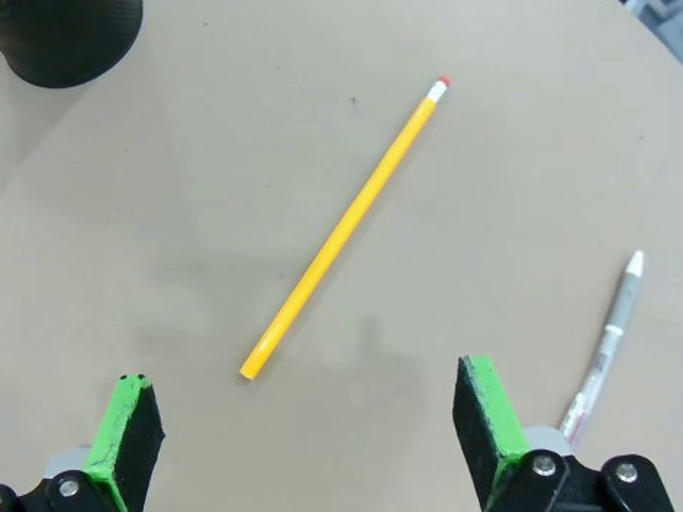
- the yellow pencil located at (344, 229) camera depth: 0.249 meters
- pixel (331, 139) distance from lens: 0.258 meters
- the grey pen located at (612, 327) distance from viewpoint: 0.278 meters
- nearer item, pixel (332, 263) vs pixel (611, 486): pixel (611, 486)
